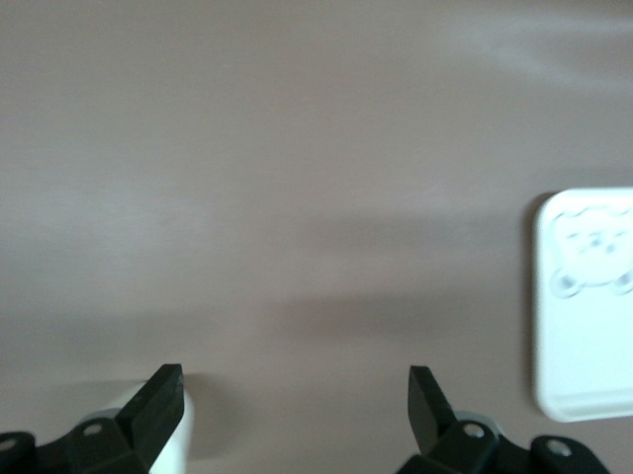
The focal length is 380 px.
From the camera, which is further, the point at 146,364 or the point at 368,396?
the point at 368,396

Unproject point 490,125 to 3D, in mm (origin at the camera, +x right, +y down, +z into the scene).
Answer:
(164, -111, 365)

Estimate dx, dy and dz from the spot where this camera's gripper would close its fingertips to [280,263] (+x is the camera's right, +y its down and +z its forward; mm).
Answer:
(-24, -43, 176)

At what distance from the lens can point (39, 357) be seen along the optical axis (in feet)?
1.032

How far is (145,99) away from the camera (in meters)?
0.319

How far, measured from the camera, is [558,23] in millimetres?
371

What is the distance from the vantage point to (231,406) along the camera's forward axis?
1.111ft

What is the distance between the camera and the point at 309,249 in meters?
0.344

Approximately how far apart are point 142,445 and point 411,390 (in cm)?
9.5

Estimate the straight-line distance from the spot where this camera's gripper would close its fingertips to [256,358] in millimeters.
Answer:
187

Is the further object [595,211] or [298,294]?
[595,211]

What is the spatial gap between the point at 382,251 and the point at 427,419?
237 millimetres

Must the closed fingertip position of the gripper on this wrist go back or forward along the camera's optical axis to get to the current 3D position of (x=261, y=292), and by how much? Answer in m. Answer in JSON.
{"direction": "forward", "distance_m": 0.175}

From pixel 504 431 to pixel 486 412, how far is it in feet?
0.097

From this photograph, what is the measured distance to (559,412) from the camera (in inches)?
15.06

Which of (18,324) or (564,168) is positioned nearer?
(18,324)

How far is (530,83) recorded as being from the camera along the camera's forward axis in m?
0.370

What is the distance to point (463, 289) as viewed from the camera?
36.8 cm

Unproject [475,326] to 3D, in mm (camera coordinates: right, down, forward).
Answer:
(151, 83, 371)

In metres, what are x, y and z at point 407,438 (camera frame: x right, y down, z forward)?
(0.085, 0.190, 0.364)

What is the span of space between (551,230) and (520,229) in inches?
1.33

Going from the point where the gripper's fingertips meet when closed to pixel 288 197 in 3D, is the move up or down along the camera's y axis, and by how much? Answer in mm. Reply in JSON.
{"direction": "up", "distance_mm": 101}

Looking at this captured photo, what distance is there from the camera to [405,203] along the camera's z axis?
0.356m

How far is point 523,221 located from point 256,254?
10.26 inches

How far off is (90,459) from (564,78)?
46.3 centimetres
